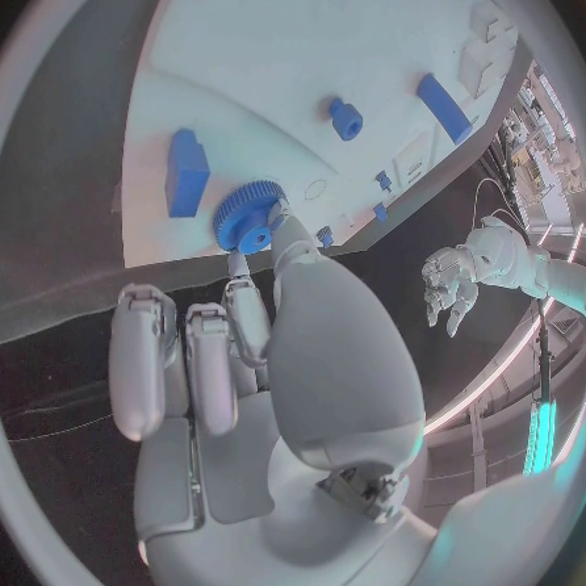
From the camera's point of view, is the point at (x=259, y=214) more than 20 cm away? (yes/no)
No
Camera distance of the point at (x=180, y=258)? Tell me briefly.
About 12.8 cm.
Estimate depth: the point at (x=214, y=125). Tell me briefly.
Estimated at 6.0 cm.
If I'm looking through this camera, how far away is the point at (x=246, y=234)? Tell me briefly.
Somewhere near 11.3 cm.
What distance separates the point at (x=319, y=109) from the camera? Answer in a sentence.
The point at (x=319, y=109) sits about 6.5 cm away.
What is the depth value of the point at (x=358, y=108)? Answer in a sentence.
It's about 7.1 cm away.
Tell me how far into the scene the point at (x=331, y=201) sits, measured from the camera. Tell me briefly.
Looks like 18.5 cm.
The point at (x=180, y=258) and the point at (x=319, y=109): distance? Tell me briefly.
roughly 13.2 cm
